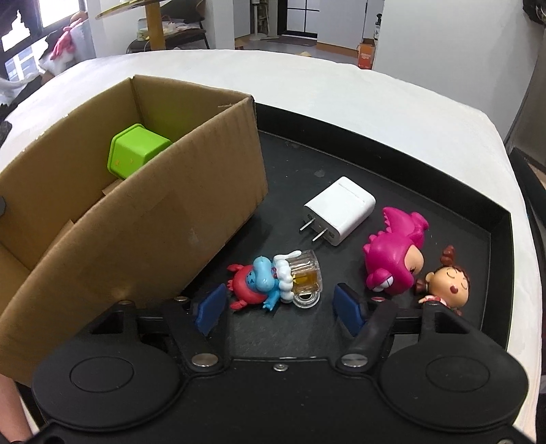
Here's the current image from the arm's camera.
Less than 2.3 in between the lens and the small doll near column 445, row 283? no
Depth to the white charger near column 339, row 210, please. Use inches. ~7.5 in
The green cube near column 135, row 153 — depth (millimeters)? ~180 mm
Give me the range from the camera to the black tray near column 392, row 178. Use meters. ~0.236 m
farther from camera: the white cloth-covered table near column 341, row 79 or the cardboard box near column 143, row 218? the white cloth-covered table
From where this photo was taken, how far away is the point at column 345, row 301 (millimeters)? ~121 mm
